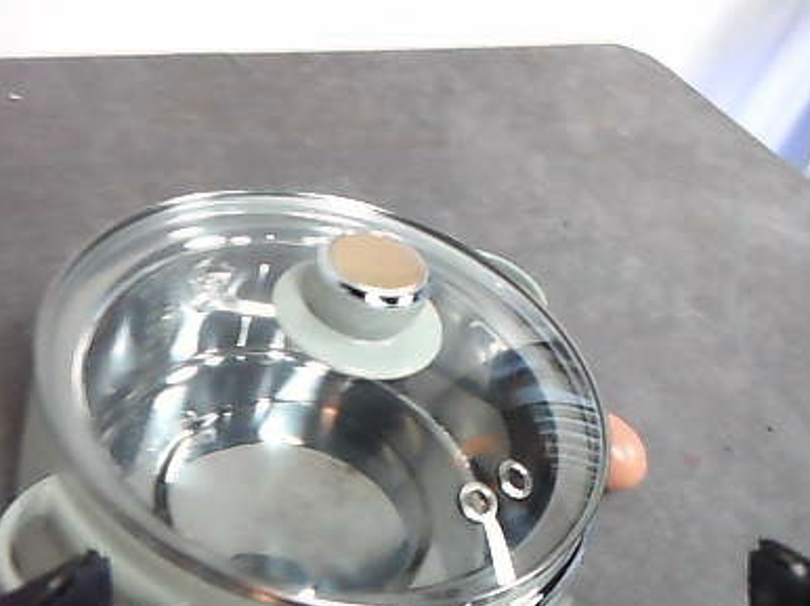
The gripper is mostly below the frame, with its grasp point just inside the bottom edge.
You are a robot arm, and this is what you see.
Distance from the claw tips to the lid at (301, 388) is estimated at 377 mm.
